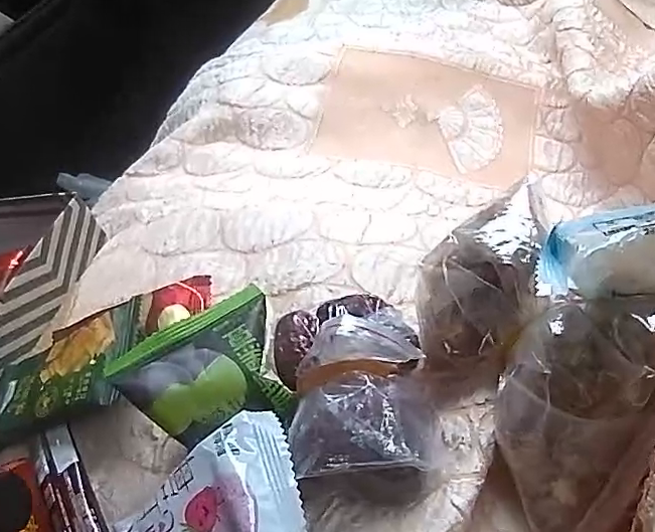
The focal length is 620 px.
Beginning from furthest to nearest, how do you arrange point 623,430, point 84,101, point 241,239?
point 84,101 → point 241,239 → point 623,430

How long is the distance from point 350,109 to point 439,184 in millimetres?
82

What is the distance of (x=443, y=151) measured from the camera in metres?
0.366

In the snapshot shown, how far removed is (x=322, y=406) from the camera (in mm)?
181

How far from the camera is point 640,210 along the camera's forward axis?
17.3 centimetres

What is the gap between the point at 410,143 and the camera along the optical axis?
370 millimetres

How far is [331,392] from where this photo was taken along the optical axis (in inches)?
7.20

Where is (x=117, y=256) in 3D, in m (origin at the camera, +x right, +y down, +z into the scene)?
(-0.110, -0.008, 0.313)

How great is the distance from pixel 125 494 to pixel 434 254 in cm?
14.0

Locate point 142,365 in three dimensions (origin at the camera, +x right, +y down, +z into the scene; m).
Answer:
(-0.063, 0.032, 0.203)

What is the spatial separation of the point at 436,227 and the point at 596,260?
126 millimetres

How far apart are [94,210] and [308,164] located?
0.134 meters

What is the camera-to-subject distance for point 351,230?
0.905ft

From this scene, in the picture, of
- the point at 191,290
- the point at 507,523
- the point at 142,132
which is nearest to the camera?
the point at 507,523

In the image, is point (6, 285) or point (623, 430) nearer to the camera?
point (623, 430)

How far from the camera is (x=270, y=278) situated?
26.6cm

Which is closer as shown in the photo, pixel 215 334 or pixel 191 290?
pixel 215 334

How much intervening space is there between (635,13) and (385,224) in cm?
34.4

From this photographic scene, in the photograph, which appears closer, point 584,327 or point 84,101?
point 584,327

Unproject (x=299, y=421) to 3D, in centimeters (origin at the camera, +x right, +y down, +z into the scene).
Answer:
(-0.9, 4.7, 18.4)

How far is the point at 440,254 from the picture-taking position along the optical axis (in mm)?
207

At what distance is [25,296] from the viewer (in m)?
0.289

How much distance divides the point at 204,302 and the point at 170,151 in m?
0.156
